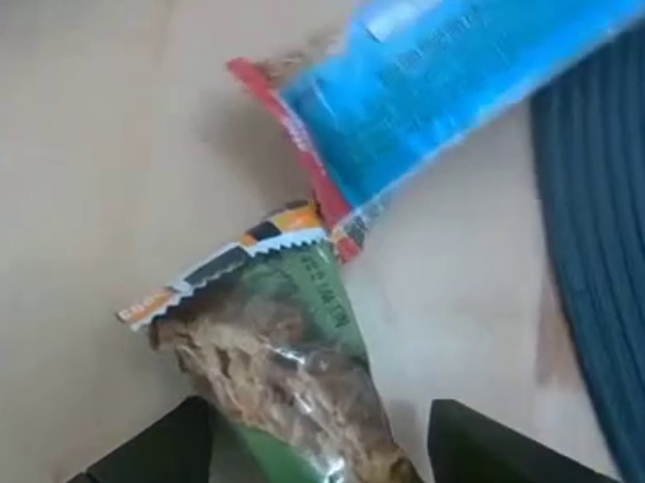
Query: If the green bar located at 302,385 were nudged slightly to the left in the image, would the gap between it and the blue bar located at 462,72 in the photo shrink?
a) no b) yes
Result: a) no
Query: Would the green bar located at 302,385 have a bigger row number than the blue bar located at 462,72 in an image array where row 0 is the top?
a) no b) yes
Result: b) yes
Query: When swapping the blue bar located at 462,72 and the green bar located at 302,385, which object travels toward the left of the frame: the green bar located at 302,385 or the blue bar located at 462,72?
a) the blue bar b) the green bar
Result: a) the blue bar
